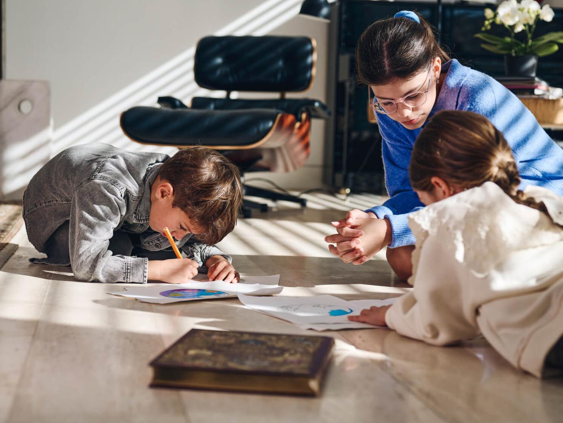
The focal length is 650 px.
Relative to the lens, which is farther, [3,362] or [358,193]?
[358,193]

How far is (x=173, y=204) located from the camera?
1.32 metres

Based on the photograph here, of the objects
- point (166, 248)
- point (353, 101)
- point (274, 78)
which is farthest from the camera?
point (353, 101)

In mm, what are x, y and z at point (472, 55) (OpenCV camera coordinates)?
(1096, -890, 3755)

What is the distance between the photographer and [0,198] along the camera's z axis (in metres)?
3.17

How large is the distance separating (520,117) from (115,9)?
127 inches

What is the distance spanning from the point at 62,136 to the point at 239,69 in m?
1.45

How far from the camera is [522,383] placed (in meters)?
0.81

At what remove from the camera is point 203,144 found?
2.50 meters

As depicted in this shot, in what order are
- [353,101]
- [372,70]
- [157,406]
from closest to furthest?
1. [157,406]
2. [372,70]
3. [353,101]

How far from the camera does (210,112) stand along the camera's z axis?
2528 millimetres

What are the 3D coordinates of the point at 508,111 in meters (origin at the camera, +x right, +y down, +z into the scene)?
(0.47, -0.21, 1.37)

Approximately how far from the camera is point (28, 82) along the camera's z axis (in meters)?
3.15

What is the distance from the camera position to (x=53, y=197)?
149 cm

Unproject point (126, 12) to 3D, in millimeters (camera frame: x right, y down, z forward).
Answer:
(-962, -1231, 4031)

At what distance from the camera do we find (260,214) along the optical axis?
2815 mm

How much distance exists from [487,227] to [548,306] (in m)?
0.12

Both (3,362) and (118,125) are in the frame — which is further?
(118,125)

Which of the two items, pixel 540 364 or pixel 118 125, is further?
pixel 118 125

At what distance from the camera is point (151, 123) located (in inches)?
99.2

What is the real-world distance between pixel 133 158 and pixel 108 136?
9.02 ft

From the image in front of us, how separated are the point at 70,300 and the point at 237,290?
314 millimetres

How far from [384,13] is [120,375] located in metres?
3.33
